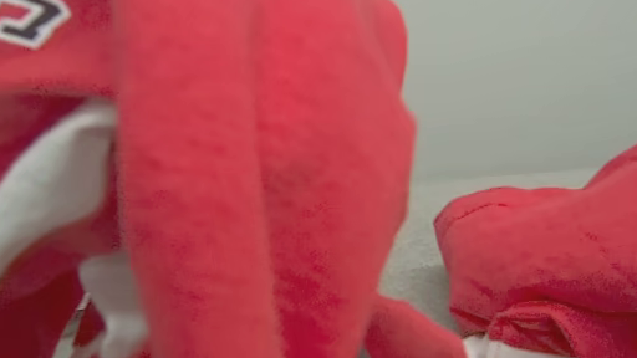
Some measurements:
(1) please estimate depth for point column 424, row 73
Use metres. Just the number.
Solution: 0.763
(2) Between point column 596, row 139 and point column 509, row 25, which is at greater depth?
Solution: point column 596, row 139
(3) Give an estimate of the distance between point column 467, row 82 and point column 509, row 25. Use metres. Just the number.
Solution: 0.082
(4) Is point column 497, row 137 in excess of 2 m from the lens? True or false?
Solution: false
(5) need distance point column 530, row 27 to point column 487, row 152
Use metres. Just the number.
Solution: 0.167
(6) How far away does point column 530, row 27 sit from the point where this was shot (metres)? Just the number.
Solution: 0.782
